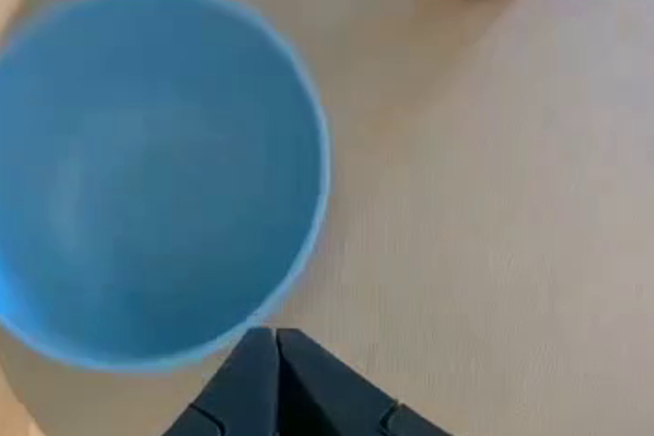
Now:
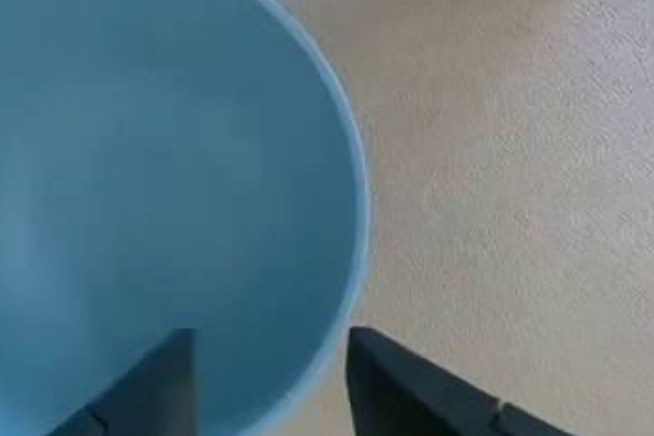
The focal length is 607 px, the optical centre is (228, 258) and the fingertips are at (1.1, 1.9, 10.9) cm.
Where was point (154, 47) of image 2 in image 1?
[182, 68]
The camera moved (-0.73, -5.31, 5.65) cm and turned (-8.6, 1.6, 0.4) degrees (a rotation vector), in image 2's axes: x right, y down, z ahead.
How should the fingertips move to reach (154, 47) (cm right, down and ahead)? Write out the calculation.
Match in image 1: (182, 68)
Lens distortion: small
Without the rotation = (182, 68) rotated by (8.6, -1.6, -0.4) degrees = (160, -38)
Parallax in y = -38 - 47 = -85 px
Pixels from centre = -38 - 258 = -296 px
Depth = (focal length * move down - pixels from centre * move ahead) / parallax = (607 * (-5.31) - (-296) * 5.65) / (-85) = (-3223.17 - (-1672.4)) / (-85) = -1550.77 / (-85) = 18.2 cm
Right of the camera = (x - centre x) * depth / focal length = (154 - 228) * 18.2 / 607 = -2.2 cm
Down from the camera = (y - centre y) * depth / focal length = (47 - 258) * 18.2 / 607 = -6.3 cm
Offset = (right, down, depth) - fingertips = (-2.2, -6.3, 18.2) - (1.1, 1.9, 10.9) = (-3.3, -8.2, 7.3) cm
Between the fingers? no
